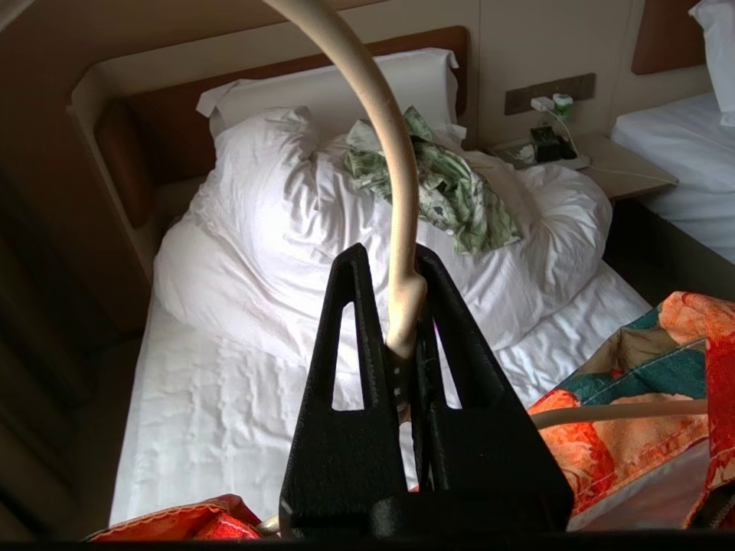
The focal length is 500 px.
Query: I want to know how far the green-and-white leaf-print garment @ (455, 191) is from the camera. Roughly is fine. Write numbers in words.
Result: Three feet
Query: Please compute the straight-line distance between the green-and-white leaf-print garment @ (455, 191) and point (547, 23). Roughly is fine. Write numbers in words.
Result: Four feet
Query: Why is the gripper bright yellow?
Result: The gripper is actually black, not yellow.
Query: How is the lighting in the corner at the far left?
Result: Dim and shadowy
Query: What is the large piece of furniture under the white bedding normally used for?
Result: Sleeping on
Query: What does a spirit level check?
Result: Whether a surface is level or plumb
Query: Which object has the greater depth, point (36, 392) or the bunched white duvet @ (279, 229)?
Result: Point (36, 392)
